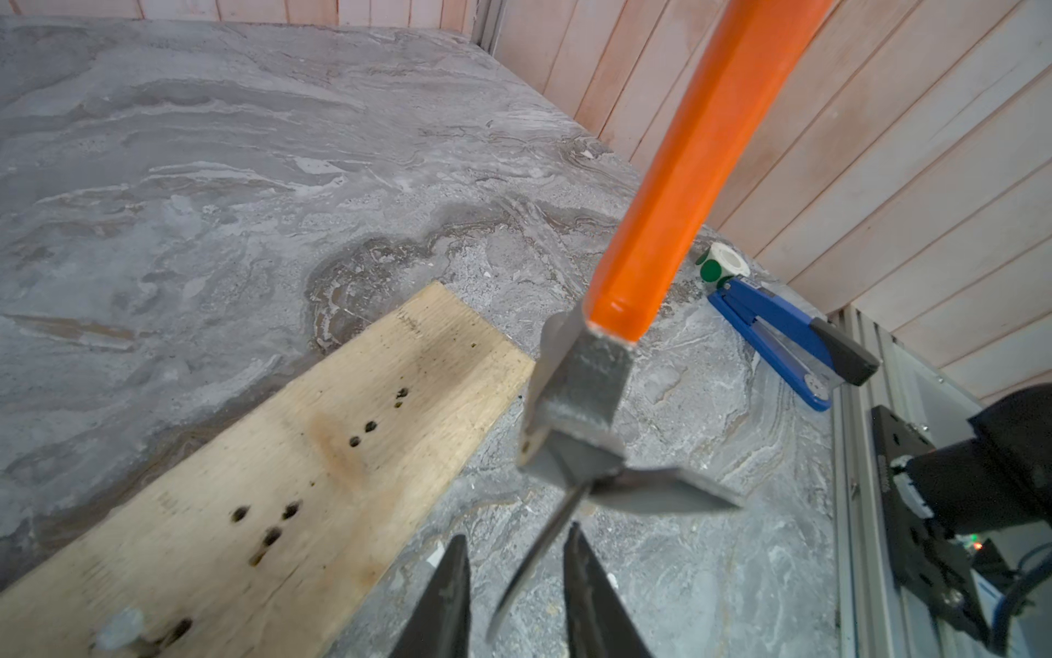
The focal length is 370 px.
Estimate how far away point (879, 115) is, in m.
0.44
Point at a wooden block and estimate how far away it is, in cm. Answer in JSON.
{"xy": [170, 554], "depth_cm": 11.6}
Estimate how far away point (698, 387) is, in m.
0.32
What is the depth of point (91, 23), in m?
0.29
